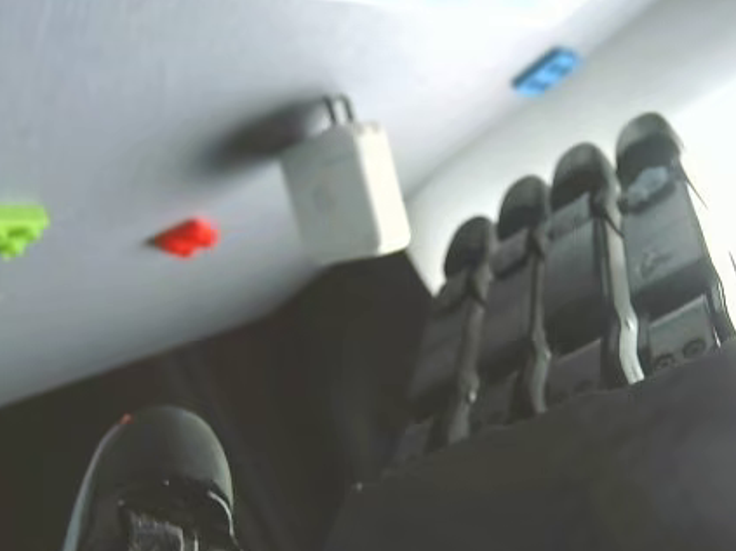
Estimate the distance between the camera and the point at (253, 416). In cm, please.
~77.2 cm

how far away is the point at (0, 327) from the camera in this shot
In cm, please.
~40.8 cm

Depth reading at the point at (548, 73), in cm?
~45.7 cm

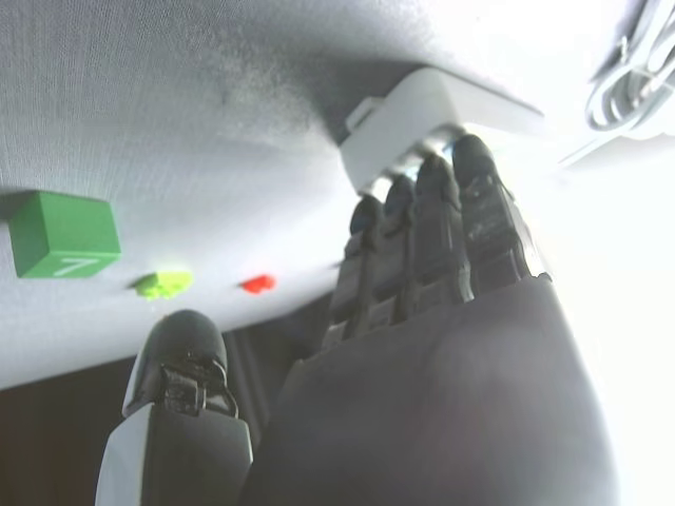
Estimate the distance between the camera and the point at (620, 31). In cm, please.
~19.5 cm

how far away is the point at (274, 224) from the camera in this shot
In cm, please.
~26.4 cm

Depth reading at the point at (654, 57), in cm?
~19.9 cm

